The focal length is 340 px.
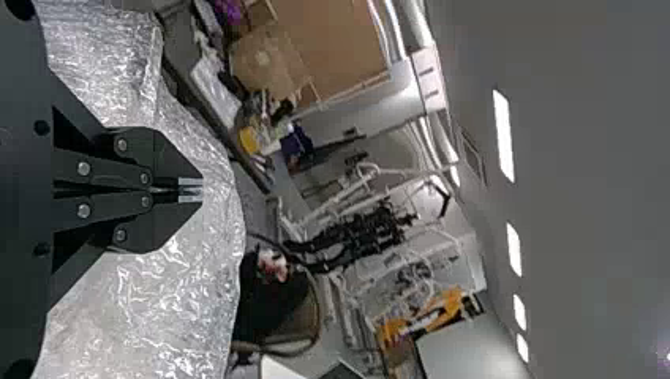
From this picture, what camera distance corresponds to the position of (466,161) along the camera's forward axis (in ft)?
19.278

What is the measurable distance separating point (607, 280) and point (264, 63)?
345.1 cm

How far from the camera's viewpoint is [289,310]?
4.311 feet

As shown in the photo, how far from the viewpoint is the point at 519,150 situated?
12.453 ft

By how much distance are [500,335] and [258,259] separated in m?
8.638

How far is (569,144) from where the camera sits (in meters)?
2.837

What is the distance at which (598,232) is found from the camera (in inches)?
115.87

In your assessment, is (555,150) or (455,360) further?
(455,360)

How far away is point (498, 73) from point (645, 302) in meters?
2.385

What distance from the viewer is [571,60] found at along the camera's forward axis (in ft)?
7.936

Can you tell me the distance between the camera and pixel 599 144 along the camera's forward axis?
248.1 cm

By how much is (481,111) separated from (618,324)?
2686 mm

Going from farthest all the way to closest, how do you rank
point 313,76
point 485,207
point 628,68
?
point 485,207, point 313,76, point 628,68

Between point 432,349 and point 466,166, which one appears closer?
point 466,166

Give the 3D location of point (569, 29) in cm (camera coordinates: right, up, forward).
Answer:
(156.5, 108.6, 232.1)

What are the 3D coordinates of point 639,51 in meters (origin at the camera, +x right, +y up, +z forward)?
(1.652, 0.757, 1.886)

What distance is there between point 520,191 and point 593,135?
1789mm

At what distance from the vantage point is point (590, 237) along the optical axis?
3.105 m

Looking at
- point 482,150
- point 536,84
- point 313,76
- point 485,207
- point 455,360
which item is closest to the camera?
point 536,84

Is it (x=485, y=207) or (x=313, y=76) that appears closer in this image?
(x=313, y=76)

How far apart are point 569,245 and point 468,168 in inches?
98.88

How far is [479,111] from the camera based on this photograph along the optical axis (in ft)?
14.497

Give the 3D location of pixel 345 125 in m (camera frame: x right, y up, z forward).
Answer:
(0.078, 0.996, 5.476)
